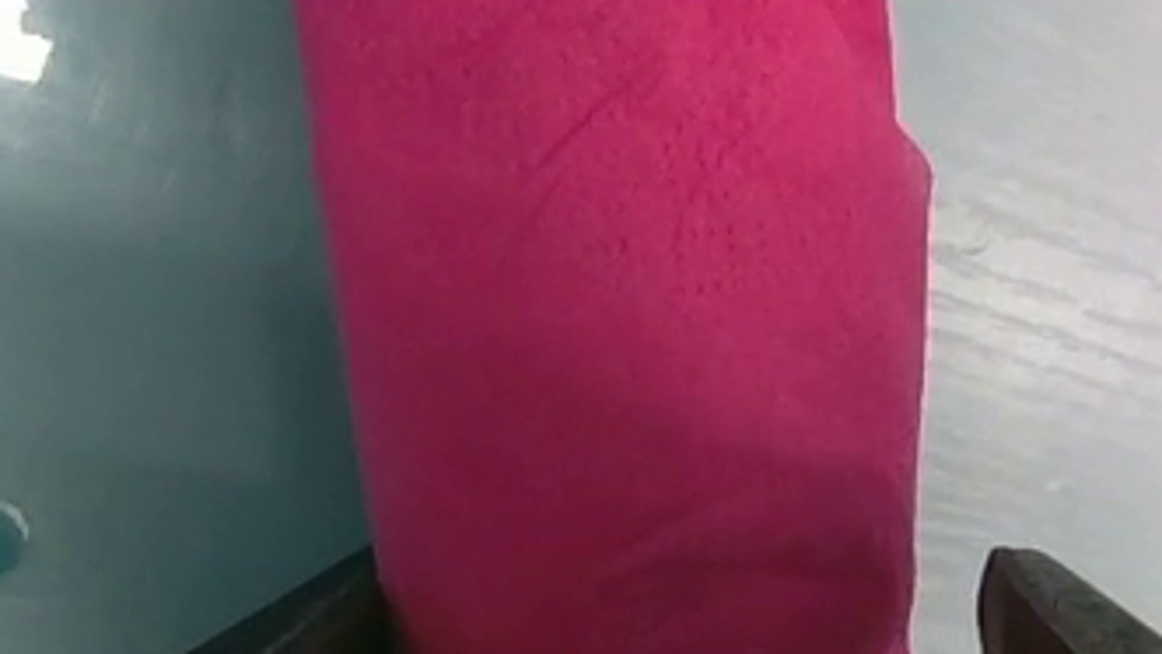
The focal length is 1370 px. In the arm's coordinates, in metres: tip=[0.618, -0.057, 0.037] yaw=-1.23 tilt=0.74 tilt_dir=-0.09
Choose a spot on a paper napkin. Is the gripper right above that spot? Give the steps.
Paper napkin: pixel (621, 368)
Where the gripper would land: (698, 570)
Offset right in the image ≈ -0.014 m
Offset up in the image ≈ 0.027 m
Image right, in the arm's axes = (cos(yaw), sin(yaw)) = (cos(-1.23), sin(-1.23)) = (0.334, -0.942)
Image up, in the arm's axes = (-sin(yaw), cos(yaw)) = (0.942, 0.334)
Move = offset right × image right + offset up × image up = -0.014 × (0.334, -0.942) + 0.027 × (0.942, 0.334) = (0.021, 0.022) m
New position = tip + move = (0.618, -0.057) + (0.021, 0.022) = (0.639, -0.035) m
Distance to move = √(0.021² + 0.022²) = 0.030 m
Lined up (within 0.02 m)? 0.030 ≥ 0.02, so no
